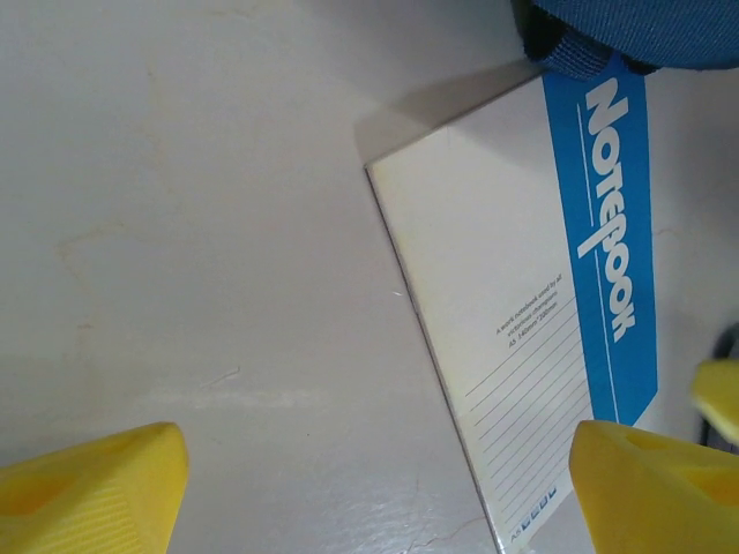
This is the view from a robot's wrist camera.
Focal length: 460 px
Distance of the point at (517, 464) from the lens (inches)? It's 7.8 inches away.
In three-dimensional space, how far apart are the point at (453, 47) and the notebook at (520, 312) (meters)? Around 0.098 meters.
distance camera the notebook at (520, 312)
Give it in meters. 0.176 meters.
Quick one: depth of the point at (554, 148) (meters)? Its depth is about 0.167 meters.
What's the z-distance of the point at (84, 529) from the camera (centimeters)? 6.4 centimeters, roughly.
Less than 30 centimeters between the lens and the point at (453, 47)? Yes
